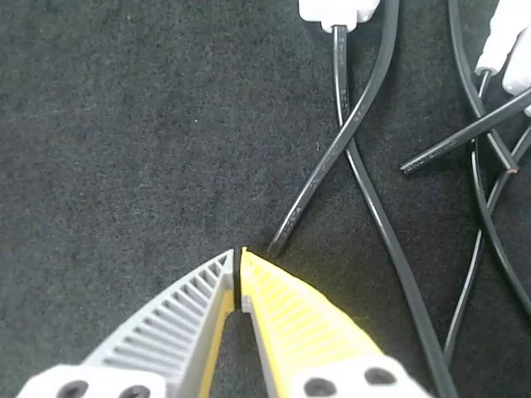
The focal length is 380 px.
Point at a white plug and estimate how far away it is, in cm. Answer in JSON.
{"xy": [327, 16], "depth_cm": 13.5}
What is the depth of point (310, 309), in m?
0.095
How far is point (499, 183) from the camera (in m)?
0.134
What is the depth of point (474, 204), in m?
0.136
